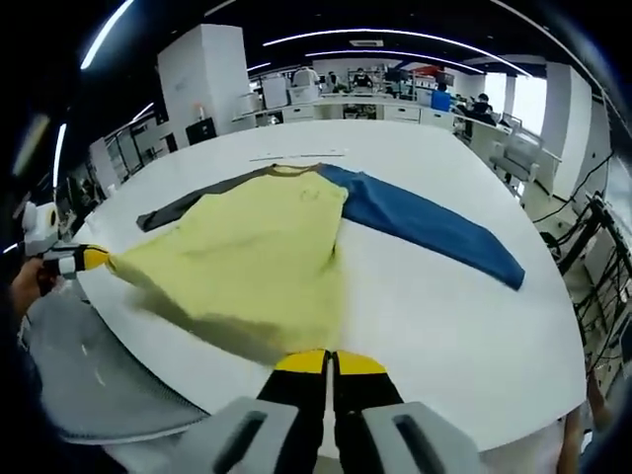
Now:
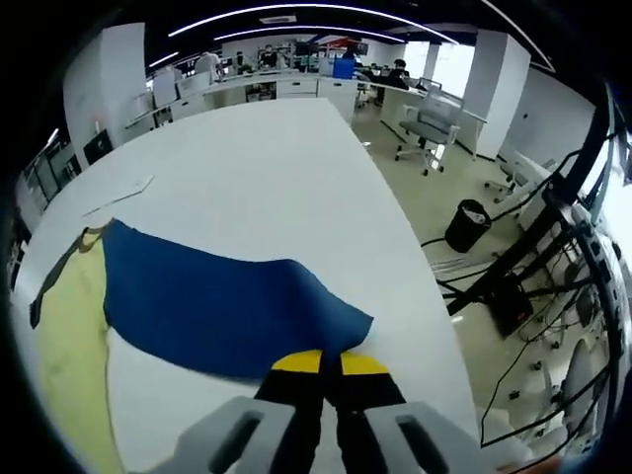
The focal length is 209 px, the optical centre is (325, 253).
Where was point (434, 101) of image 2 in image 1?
[517, 138]
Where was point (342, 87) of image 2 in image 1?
[441, 118]
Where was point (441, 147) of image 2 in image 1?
[522, 185]
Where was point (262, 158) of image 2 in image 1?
[428, 158]
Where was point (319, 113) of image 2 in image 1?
[445, 137]
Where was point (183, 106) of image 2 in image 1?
[294, 112]
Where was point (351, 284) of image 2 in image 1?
[504, 224]
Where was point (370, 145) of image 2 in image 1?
hidden
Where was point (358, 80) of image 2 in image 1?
[454, 113]
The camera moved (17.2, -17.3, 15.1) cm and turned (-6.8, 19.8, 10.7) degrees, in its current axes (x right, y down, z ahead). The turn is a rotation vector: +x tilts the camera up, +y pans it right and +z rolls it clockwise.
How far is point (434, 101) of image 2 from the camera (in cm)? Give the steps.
Same point in image 1: (517, 138)
Lens distortion: too large to triangulate
Depth ≈ 161.9 cm
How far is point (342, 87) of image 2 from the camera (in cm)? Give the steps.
Same point in image 1: (441, 118)
Lens distortion: too large to triangulate
Depth ≈ 159.8 cm
